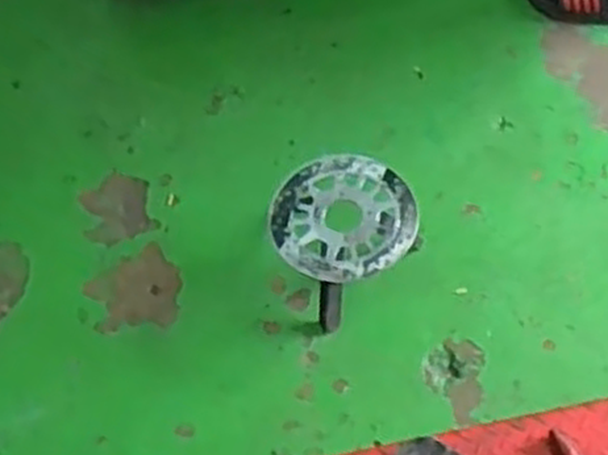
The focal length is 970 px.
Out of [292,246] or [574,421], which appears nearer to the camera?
[574,421]

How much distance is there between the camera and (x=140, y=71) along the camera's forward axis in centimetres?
186.8

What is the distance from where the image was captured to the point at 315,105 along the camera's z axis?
1.770 meters

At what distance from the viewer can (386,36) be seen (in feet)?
5.920

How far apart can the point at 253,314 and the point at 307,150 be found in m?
0.333

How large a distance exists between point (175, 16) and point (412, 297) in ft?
2.561

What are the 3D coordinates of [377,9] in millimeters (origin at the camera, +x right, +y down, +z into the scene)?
(137, -401, 1840)

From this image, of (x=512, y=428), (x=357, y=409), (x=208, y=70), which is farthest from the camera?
(x=208, y=70)

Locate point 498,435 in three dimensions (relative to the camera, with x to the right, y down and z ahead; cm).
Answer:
(25.2, 27.1, 123.5)

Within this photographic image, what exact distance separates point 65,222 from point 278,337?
431mm

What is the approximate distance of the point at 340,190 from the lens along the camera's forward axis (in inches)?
58.57

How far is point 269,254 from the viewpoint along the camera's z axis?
1578mm

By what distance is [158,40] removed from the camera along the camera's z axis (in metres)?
1.909

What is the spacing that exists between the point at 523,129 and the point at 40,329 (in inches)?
33.96

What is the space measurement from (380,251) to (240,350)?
10.58 inches

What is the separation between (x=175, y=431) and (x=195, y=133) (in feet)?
1.876

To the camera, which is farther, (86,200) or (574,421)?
(86,200)

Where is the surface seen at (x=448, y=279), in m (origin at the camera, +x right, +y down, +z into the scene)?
(0.227, 0.082, 1.526)

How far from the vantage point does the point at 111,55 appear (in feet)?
6.205

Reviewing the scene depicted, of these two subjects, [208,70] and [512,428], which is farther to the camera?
[208,70]

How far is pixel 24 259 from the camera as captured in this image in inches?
63.93

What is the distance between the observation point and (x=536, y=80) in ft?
5.637

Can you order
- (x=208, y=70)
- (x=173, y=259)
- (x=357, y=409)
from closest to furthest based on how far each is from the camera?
1. (x=357, y=409)
2. (x=173, y=259)
3. (x=208, y=70)
